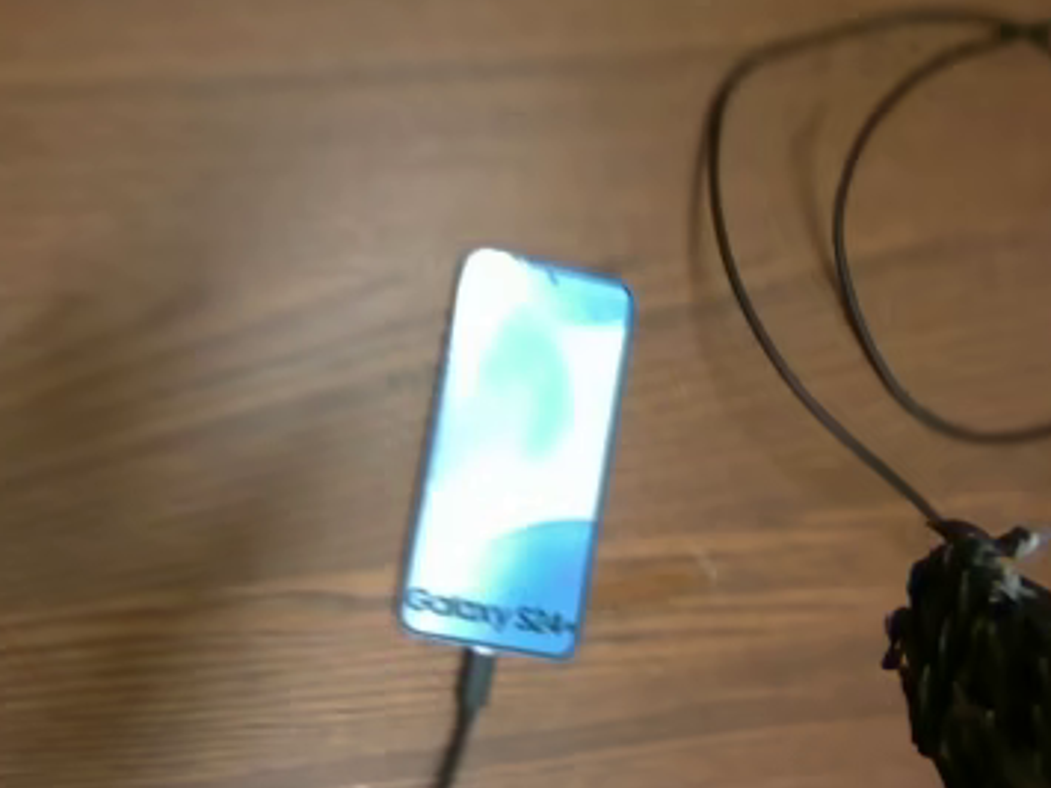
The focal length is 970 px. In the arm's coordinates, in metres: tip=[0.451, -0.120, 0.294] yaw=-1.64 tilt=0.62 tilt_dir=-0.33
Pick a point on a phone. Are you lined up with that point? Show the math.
Phone: at (498, 552)
Going straight down, the gripper lands at: (252, 452)
Error right in the picture ≈ 0.100 m
Error up in the picture ≈ -0.040 m
Picture right, in the arm's axes = (cos(yaw), sin(yaw)) = (cos(-1.64), sin(-1.64)) = (-0.069, -0.998)
Picture up, in the arm's axes = (-sin(yaw), cos(yaw)) = (0.998, -0.069)
Move = error right × picture right + error up × picture up = 0.100 × (-0.069, -0.998) + (-0.040) × (0.998, -0.069) = (-0.047, -0.097) m
New position = tip + move = (0.451, -0.120) + (-0.047, -0.097) = (0.404, -0.217) m
Distance to move = √((-0.047)² + (-0.097)²) = 0.108 m
Lined up (within 0.02 m)? 0.108 ≥ 0.02, so no
